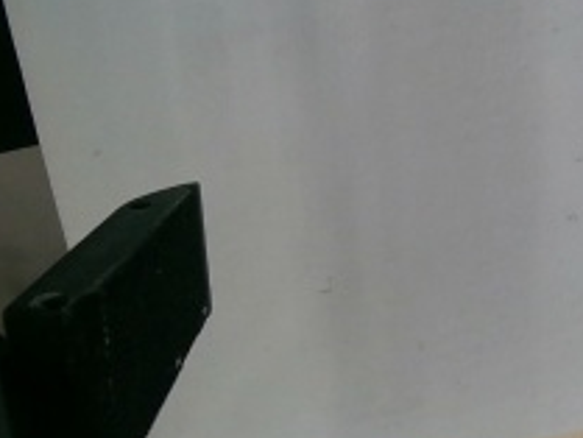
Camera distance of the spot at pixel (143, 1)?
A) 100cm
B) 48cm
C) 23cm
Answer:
C)
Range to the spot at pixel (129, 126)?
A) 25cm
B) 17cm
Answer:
A)
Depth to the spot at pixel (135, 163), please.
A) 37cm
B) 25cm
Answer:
B)
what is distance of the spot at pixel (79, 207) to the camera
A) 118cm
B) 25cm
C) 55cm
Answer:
B)
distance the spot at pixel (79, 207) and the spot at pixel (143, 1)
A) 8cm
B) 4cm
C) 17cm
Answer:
A)
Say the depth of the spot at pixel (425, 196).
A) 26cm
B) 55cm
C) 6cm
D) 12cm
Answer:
A)
